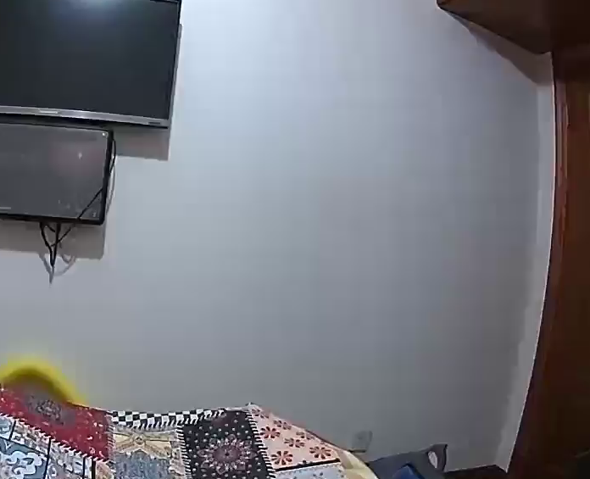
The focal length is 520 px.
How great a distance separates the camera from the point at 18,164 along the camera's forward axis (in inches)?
52.71

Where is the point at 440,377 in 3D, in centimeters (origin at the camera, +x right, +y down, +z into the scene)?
(61.7, 54.0, 204.5)

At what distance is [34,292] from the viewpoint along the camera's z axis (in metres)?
1.43

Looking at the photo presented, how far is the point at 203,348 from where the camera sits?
1.64m

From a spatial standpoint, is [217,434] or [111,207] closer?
[217,434]

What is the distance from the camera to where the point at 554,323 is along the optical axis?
2087 mm

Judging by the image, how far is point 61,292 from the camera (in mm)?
1459

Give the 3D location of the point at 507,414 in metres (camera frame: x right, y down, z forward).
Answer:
(1.048, 0.773, 2.243)

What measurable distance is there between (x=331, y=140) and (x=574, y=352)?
1.33 meters

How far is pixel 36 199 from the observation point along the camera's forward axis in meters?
1.36

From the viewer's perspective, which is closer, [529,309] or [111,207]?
[111,207]

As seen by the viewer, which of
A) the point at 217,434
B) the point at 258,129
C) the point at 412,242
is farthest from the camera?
the point at 412,242

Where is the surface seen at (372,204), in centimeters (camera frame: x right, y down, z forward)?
(28.3, -12.9, 188.0)

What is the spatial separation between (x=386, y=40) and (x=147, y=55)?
928mm

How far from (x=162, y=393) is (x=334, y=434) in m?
0.68

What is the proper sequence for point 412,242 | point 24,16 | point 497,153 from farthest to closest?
point 497,153 > point 412,242 > point 24,16

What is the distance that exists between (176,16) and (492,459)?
2.29 metres

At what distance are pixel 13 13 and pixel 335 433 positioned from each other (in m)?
1.81

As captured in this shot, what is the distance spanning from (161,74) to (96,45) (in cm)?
21.9

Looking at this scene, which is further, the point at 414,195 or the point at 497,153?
the point at 497,153

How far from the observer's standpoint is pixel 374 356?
1.91 metres

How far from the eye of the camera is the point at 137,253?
5.094ft

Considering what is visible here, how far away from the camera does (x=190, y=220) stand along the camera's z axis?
5.304 feet
